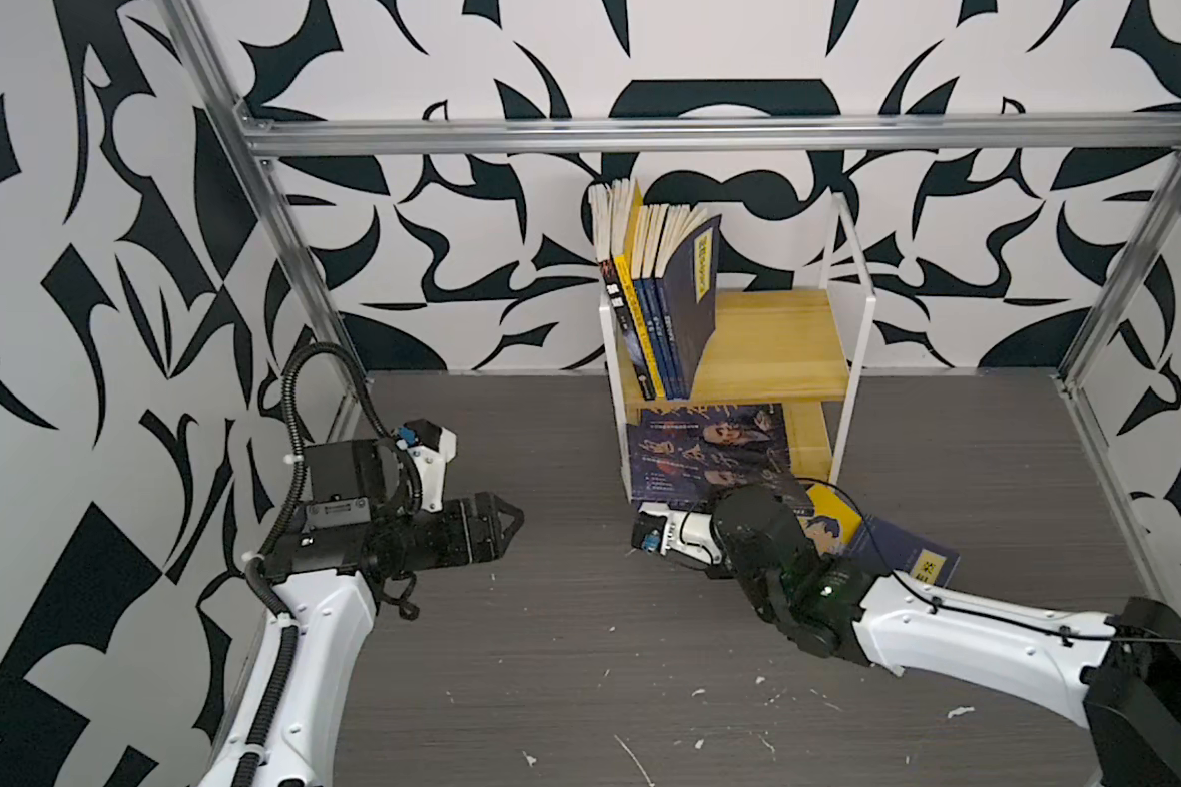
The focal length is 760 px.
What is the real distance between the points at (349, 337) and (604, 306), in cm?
61.7
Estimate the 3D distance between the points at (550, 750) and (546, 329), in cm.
65.5
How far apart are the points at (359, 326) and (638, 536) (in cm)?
71.3
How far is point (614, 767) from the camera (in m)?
0.85
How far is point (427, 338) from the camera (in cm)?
123.2
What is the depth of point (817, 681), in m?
0.92
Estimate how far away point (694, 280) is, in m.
0.89
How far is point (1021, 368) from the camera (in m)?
1.28
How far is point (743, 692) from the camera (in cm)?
90.6
